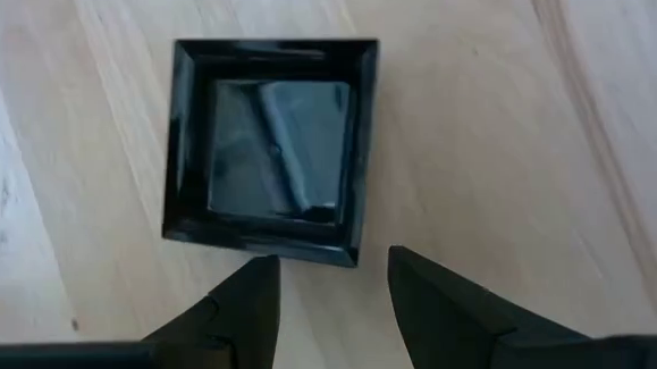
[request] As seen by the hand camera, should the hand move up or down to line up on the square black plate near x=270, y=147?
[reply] up
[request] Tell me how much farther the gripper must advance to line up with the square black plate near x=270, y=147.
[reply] roughly 1.1 centimetres
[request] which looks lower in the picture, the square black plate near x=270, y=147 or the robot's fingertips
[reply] the robot's fingertips
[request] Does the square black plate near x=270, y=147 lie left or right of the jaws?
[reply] left
